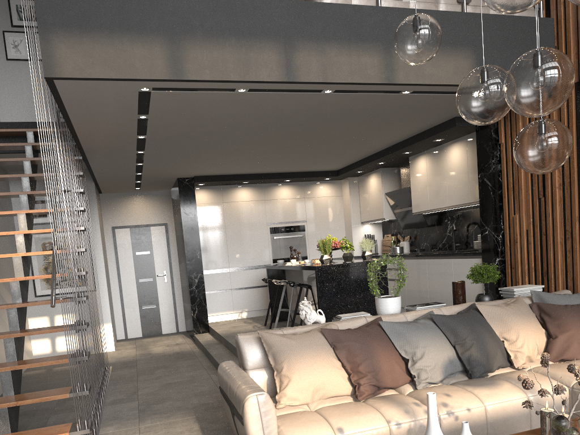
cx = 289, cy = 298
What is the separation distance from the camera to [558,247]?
15.6 feet

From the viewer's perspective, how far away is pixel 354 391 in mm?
3247

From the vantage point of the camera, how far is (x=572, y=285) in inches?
184

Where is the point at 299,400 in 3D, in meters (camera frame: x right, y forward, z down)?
(0.06, 3.12, 0.64)

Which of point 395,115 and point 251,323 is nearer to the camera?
point 395,115

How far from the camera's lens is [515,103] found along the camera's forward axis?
1830 mm

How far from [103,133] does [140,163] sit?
1.68 metres

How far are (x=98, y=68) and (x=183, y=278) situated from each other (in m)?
5.57

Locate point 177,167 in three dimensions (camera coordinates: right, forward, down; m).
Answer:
(-1.59, 7.00, -1.84)

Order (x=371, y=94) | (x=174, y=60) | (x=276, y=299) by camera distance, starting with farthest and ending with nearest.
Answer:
(x=276, y=299) > (x=371, y=94) > (x=174, y=60)

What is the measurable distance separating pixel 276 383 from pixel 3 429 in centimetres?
206

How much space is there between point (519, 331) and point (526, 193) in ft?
6.81

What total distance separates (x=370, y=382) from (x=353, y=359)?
0.19m

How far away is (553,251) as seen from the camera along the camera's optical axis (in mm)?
4832

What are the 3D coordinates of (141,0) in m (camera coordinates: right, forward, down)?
(-1.03, 3.45, -2.07)

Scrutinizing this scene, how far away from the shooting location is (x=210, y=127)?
4947 millimetres

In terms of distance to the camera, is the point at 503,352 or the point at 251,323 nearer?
the point at 503,352

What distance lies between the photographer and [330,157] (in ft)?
23.6

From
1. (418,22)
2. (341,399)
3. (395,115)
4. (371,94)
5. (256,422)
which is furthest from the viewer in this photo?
(395,115)

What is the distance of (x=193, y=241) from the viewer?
800 centimetres

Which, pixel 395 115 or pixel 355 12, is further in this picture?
pixel 395 115

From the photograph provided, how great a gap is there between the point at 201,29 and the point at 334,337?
94.9 inches

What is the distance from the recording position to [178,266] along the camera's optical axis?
30.6 feet
